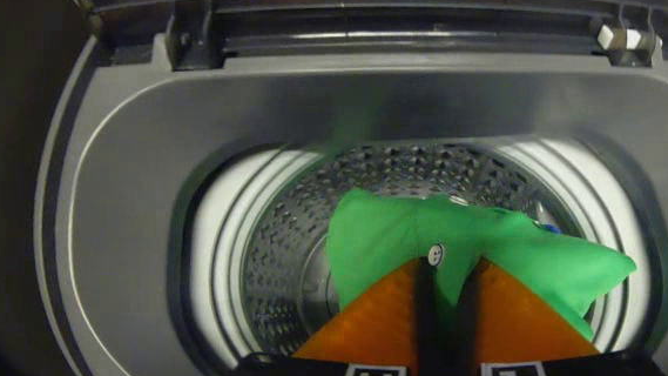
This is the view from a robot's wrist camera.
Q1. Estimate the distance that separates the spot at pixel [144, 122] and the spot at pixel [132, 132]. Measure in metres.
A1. ~0.008 meters

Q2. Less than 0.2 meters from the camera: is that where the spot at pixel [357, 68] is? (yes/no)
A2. Yes

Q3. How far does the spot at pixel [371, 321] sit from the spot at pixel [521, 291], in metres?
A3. ~0.049 meters

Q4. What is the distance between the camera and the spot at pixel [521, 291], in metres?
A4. ~0.112 meters

